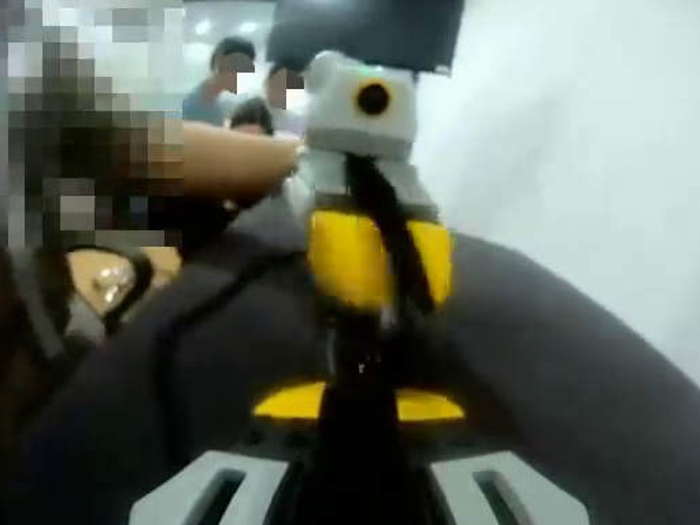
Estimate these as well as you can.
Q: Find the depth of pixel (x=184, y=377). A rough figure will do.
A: about 109 mm
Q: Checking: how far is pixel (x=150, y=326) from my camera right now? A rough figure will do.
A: about 130 mm
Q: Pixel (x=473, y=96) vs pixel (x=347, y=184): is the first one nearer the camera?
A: no
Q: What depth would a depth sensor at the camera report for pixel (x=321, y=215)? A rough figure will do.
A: about 135 mm
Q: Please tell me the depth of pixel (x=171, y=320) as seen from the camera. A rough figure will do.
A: about 142 mm
